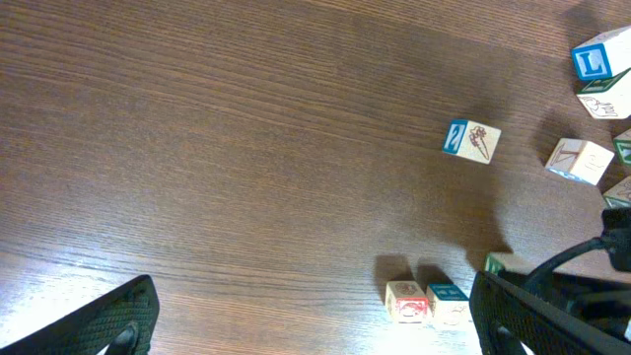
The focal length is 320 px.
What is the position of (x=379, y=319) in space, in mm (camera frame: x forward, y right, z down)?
(325, 64, 143)

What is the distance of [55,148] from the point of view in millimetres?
274

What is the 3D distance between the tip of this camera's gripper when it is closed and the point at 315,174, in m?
0.201

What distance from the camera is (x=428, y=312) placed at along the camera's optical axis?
305 millimetres

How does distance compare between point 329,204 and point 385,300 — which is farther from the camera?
point 385,300

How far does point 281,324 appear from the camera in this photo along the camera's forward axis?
0.319m

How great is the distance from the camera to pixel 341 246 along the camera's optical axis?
0.307m

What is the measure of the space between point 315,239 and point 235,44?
7.31 inches

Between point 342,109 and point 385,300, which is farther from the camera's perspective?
point 385,300

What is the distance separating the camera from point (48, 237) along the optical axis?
28.8 cm

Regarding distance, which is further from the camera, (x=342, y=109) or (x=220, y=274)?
(x=220, y=274)

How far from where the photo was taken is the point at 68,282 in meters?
0.298

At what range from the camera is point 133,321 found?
8.3cm

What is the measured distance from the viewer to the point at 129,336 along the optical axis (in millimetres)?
83

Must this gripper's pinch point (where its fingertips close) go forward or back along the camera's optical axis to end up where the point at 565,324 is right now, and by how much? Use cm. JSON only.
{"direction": "back", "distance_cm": 3.2}

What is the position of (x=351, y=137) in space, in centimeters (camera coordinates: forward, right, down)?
(28.8, 3.2, -3.7)

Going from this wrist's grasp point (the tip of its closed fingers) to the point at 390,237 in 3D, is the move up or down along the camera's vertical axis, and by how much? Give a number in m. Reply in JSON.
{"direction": "down", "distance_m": 0.022}

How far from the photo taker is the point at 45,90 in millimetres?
265

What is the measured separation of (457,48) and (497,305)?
0.843 ft

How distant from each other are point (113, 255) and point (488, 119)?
369 millimetres

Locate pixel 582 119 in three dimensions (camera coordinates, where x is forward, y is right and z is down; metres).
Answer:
(0.298, 0.251, -0.056)

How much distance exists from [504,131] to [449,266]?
0.459ft

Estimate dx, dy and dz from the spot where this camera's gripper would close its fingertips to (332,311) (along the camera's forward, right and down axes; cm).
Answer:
(22.4, 1.8, 9.8)

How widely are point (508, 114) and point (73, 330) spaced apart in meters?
0.333

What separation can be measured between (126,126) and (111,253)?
0.392ft
